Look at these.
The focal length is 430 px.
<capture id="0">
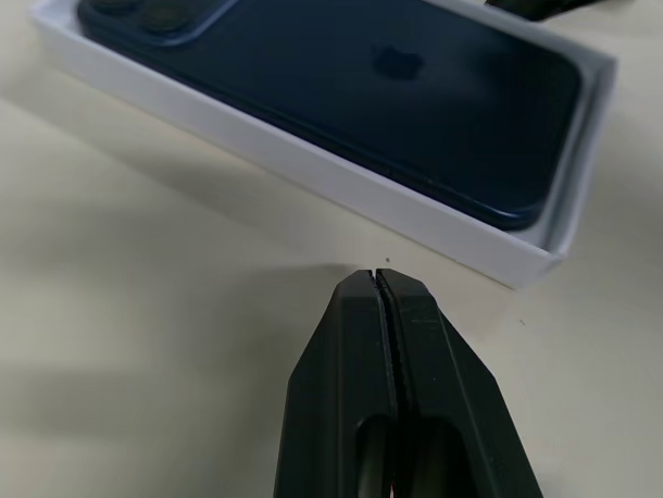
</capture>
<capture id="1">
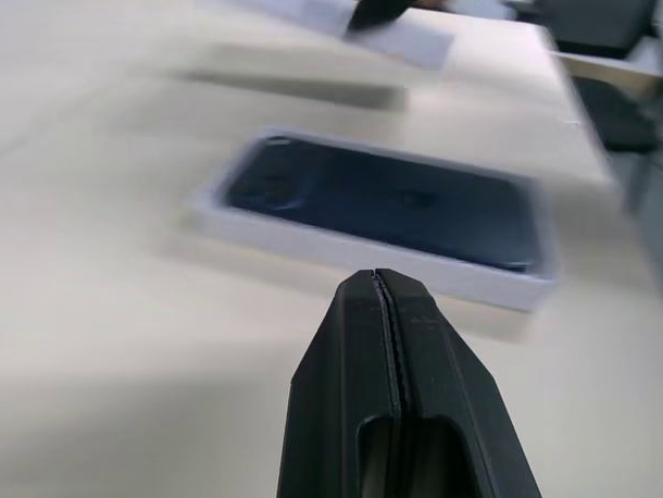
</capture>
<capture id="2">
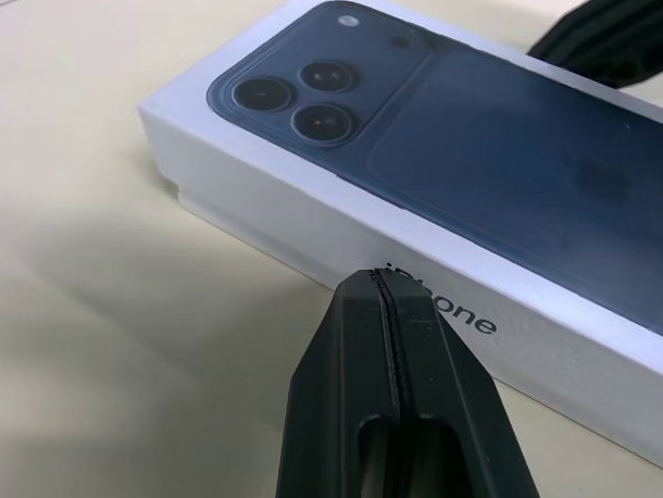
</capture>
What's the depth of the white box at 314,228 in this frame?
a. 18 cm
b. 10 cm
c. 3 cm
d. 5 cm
b. 10 cm
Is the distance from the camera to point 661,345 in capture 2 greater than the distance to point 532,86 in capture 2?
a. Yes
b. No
b. No
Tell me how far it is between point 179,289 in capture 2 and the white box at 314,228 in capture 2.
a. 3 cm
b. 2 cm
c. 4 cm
c. 4 cm
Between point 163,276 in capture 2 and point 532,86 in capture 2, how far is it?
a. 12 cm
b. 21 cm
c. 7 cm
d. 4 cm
a. 12 cm
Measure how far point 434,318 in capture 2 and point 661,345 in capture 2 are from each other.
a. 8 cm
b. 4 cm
b. 4 cm
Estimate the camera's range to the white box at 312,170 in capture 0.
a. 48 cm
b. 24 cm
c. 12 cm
c. 12 cm
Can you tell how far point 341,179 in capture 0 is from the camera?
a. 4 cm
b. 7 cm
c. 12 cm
c. 12 cm
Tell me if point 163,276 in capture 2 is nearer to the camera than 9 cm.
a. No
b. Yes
a. No
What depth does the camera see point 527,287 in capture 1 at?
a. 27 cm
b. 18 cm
b. 18 cm
